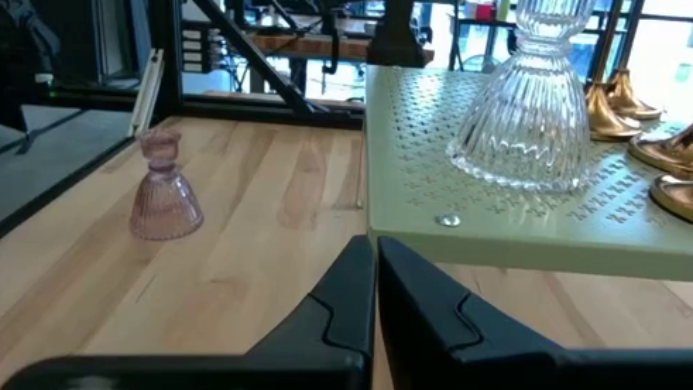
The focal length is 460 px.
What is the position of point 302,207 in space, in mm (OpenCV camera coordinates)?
(-49, 13, 509)

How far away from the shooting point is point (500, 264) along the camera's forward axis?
16.7cm

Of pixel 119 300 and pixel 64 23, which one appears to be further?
pixel 64 23

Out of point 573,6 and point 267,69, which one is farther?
point 267,69

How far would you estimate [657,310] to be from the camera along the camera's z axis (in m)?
0.381

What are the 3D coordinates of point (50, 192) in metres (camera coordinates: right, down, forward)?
(-0.324, -0.002, 0.494)

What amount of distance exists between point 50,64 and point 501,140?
0.894m

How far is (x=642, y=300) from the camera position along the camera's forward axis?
391 millimetres

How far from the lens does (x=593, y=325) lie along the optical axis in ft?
1.177

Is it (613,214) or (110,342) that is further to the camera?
(110,342)

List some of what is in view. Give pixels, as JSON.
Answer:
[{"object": "clear glass holder", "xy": [534, 72]}]

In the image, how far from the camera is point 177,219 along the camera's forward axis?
43.5cm

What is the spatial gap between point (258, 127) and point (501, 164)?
1.910 feet

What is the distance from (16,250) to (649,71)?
490.6 centimetres

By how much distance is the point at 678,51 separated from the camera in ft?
13.081

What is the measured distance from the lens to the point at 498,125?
0.216 m

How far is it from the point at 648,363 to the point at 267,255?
0.398m

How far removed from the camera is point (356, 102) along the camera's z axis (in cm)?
84.7
